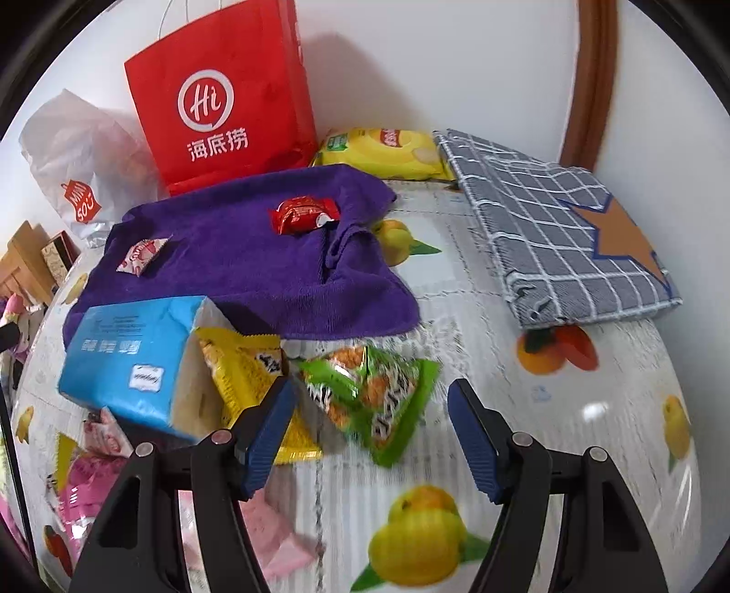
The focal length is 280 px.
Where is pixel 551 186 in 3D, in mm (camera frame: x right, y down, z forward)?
(258, -177, 313)

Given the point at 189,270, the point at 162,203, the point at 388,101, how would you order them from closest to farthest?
the point at 189,270
the point at 162,203
the point at 388,101

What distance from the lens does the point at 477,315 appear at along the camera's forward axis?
203 millimetres

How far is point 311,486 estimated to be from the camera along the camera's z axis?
13.6 cm

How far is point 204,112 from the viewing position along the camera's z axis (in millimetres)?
229

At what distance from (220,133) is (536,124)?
0.498 m

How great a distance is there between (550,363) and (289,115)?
13.72 inches

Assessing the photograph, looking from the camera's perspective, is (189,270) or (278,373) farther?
(189,270)

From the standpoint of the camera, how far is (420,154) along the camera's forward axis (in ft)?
1.066

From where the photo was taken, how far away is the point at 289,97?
9.09 inches

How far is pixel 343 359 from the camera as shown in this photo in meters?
0.136

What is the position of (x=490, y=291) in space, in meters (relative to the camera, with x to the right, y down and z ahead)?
(0.098, -0.016, 0.217)

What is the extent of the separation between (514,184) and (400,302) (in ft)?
0.803

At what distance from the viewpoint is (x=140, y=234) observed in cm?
28.5

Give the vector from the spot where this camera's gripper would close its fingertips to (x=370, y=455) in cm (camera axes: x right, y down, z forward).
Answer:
(-0.2, 4.7, 1.7)

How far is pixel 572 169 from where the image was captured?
320 millimetres

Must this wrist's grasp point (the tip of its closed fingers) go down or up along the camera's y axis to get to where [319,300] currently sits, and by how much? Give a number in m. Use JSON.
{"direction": "up", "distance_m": 0.043}

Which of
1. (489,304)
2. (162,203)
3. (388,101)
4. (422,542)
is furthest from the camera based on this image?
(388,101)

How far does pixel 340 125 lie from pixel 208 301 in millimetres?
361

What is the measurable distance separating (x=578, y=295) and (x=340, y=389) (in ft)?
0.636

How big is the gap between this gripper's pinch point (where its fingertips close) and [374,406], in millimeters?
14

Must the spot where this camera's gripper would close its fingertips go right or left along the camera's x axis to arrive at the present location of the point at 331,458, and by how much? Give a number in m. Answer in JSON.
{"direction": "left", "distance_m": 0.024}

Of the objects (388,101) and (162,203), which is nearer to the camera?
(162,203)

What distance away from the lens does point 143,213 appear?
29.2 cm

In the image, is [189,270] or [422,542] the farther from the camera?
[189,270]

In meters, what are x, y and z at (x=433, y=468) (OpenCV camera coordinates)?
(0.035, 0.090, 0.140)

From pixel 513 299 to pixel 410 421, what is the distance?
0.378 ft
